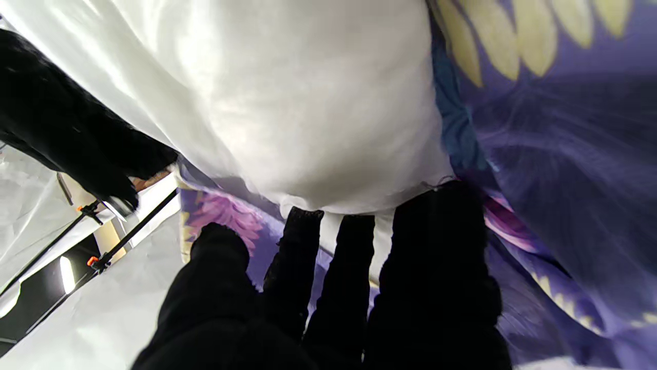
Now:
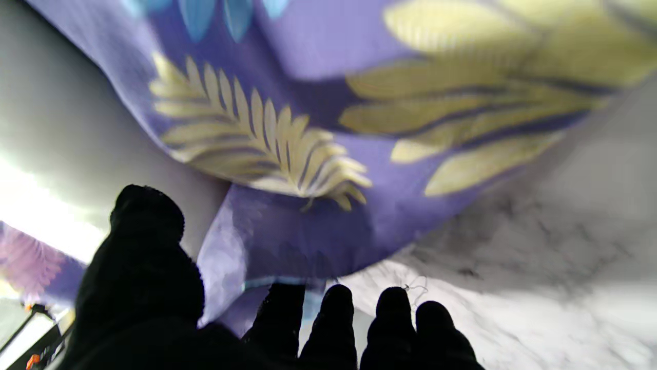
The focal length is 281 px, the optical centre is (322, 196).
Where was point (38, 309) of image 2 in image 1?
[87, 212]
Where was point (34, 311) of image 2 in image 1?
[83, 214]
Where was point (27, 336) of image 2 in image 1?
[78, 234]
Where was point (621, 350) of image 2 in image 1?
out of view
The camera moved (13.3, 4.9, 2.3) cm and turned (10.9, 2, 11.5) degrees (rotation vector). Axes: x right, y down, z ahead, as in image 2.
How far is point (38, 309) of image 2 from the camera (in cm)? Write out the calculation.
Match in image 1: (87, 212)
Lens distortion: too large to triangulate
Depth by eye: about 112.6 cm
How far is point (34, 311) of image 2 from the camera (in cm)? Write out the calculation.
Match in image 1: (83, 214)
Lens distortion: too large to triangulate
Depth by eye: about 111.8 cm
